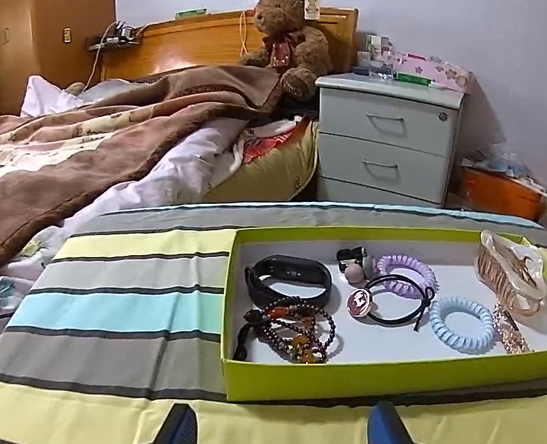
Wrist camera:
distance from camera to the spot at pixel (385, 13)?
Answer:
129.8 centimetres
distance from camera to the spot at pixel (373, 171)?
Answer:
109.0 centimetres
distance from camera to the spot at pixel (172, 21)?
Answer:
170.8 centimetres
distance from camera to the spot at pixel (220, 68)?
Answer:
118.7 centimetres
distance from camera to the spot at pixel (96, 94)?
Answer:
162.7 centimetres
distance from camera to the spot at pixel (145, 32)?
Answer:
180.2 centimetres
